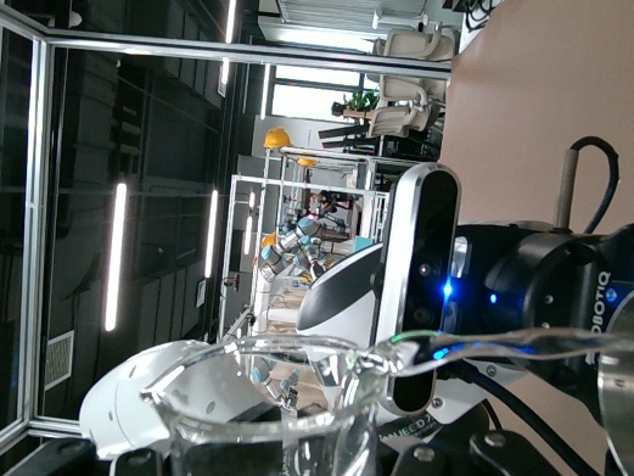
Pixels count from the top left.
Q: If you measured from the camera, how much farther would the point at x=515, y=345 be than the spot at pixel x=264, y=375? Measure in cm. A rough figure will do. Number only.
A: 3
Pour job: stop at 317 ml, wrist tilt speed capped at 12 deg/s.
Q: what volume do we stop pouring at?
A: 317 ml
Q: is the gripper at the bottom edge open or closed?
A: It looks partly open, with its dark fingers apart on either side of the glass.
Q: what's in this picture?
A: A sideways view of a robotics lab with a clear glass vessel up close, a robot arm with a camera and black gripper hardware beside it, and more arms, metal frames and office chairs behind.
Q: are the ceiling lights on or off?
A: on
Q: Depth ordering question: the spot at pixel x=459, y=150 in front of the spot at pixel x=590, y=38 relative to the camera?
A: no
